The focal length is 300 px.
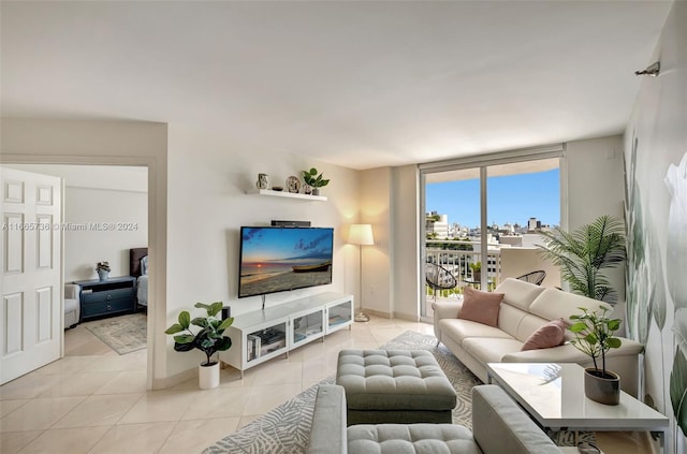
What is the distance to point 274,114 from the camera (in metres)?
2.54

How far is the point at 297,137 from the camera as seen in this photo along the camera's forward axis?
3.22 m

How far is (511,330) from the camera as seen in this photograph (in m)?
2.92

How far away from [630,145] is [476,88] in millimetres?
1717

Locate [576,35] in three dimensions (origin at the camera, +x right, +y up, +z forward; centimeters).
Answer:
(119, 97, 151)

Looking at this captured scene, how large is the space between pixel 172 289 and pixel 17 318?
1.57 meters

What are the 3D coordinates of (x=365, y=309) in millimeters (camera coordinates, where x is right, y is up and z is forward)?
(368, -1384, 4984)

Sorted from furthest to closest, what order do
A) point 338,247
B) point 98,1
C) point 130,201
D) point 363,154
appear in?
point 130,201 → point 338,247 → point 363,154 → point 98,1

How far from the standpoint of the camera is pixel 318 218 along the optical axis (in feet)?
14.1

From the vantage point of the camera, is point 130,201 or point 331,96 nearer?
point 331,96

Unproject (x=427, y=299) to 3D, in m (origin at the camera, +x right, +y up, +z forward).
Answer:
(1.36, -1.18, 4.81)

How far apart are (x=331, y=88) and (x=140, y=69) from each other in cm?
117

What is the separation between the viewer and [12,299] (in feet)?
9.13

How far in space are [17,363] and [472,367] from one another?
422 cm

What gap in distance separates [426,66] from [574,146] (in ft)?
8.82

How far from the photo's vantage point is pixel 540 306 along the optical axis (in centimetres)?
275

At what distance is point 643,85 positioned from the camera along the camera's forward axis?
6.46ft

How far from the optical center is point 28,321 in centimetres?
291

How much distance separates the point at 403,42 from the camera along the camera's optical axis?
1559 millimetres

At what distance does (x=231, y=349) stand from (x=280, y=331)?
0.54 metres

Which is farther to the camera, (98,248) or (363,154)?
(98,248)

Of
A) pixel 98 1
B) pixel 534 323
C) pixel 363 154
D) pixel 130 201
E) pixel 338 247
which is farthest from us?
pixel 130 201
